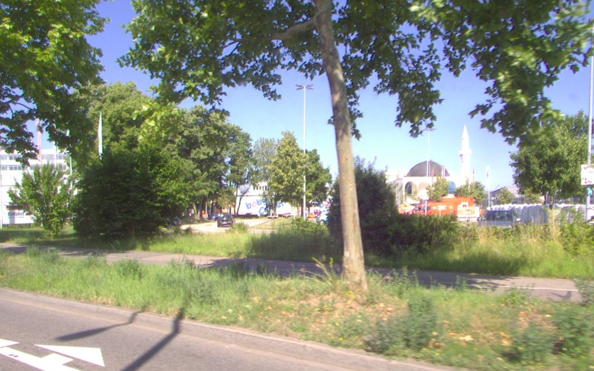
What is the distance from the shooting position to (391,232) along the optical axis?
1362 cm

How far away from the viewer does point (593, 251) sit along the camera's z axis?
10.9 meters

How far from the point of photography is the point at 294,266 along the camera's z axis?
41.8 feet

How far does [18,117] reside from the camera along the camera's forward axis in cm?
1689

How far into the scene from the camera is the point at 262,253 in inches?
615

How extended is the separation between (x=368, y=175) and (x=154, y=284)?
930cm

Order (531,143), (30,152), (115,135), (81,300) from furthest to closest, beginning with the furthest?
(115,135) > (30,152) > (81,300) > (531,143)

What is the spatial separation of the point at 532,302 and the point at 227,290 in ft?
16.4

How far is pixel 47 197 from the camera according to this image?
27.2m

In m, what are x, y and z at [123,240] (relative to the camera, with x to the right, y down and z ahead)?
(-8.57, 2.65, 20.81)

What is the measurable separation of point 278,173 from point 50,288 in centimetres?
1829

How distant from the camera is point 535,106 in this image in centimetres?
585

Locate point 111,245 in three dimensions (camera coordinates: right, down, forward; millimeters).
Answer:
(-9068, 2839, 20580)

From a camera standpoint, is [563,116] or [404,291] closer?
[563,116]

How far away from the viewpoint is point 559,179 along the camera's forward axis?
2943 centimetres

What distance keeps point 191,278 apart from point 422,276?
5973 mm

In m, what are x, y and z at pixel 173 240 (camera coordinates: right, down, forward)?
(-5.69, 2.46, 19.26)

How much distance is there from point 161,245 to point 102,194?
485 cm

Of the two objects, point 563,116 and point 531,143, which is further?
point 531,143

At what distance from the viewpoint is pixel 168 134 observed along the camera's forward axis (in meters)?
7.51

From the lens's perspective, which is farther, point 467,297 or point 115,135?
point 115,135

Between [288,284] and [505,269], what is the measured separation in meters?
6.33

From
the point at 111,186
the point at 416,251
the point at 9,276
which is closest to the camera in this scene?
the point at 9,276
